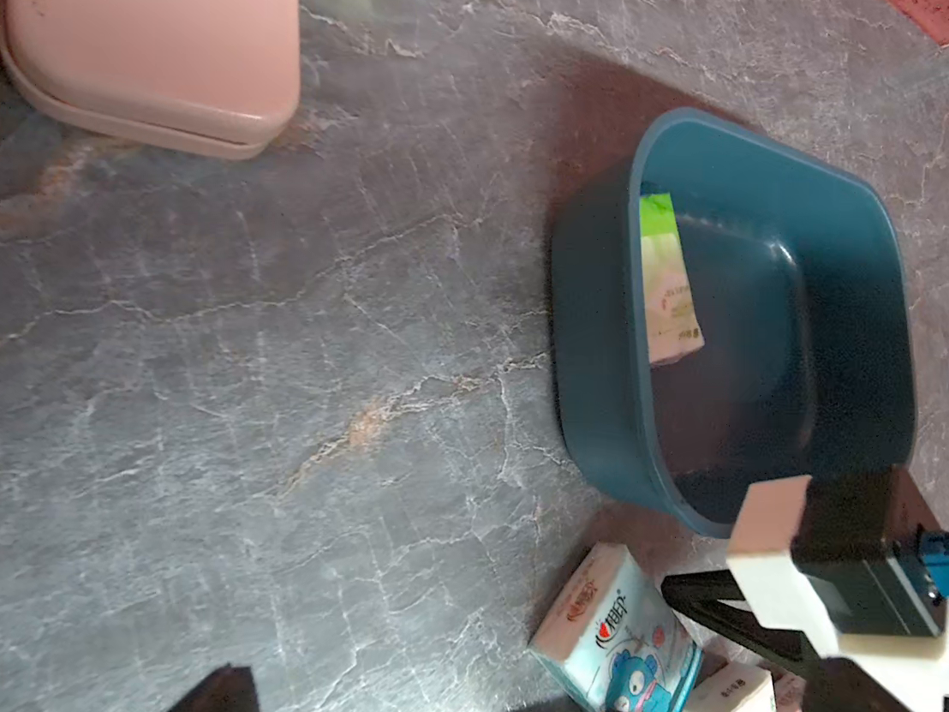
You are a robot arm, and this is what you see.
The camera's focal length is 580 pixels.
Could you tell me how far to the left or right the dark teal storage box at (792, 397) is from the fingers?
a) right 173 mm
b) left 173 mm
a
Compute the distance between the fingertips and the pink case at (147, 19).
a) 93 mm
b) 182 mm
b
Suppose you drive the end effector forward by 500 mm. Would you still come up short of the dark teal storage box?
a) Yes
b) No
b
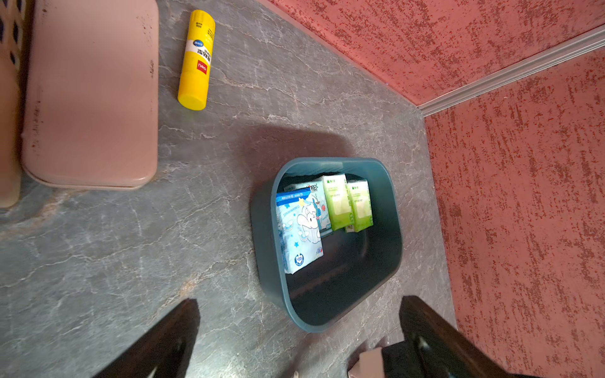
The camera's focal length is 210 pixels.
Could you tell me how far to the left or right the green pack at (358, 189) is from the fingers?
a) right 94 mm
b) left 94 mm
a
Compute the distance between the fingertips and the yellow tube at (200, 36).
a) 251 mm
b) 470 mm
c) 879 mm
a
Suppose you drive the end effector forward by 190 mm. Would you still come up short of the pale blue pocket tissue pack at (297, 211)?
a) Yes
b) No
b
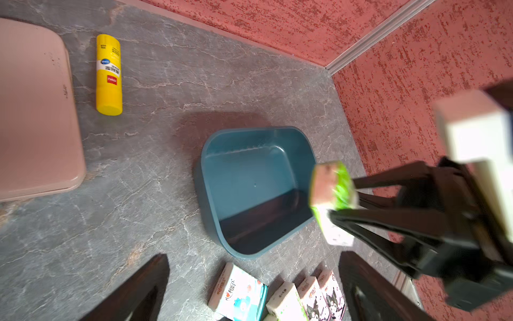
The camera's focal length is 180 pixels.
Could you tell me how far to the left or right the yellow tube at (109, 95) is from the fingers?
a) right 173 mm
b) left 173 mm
b
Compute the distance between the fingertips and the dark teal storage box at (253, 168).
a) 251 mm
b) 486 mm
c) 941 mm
a
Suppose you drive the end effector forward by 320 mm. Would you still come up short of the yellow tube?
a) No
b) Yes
a
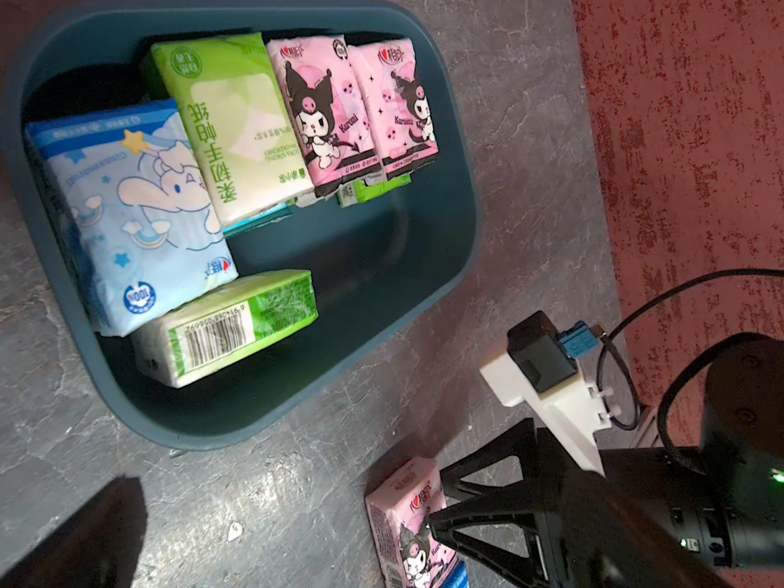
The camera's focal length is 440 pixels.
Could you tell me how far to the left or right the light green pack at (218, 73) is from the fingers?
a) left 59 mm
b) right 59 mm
a
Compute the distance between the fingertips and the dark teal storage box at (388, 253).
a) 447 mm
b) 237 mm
b
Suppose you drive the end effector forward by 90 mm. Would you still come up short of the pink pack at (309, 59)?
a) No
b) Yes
b
